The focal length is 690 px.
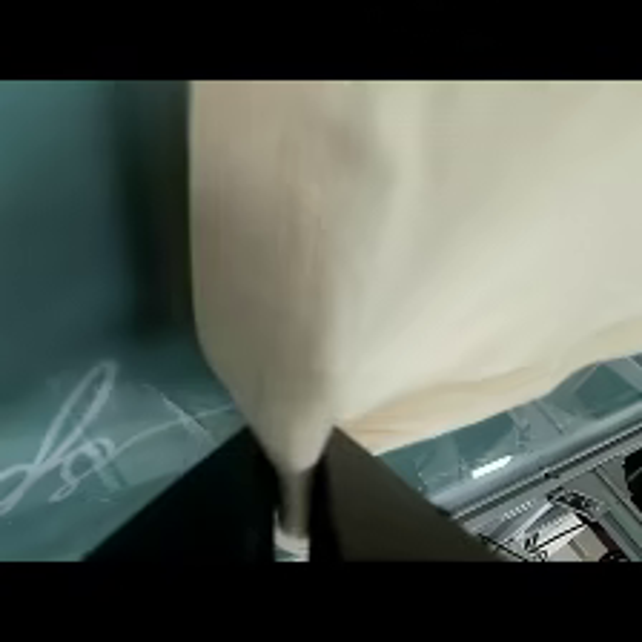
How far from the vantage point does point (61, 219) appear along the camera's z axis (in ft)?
0.32

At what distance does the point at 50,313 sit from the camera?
0.11 m

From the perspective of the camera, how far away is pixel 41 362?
118 millimetres

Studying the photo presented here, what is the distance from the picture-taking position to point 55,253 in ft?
0.33

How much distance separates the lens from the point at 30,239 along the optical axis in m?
0.10

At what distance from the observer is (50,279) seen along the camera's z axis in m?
0.10

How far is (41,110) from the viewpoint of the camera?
0.08m
